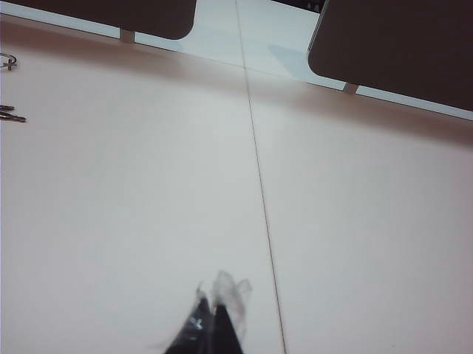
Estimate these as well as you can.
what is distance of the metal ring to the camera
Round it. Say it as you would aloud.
Forty-one centimetres
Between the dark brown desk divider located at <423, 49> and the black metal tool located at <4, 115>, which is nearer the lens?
The black metal tool
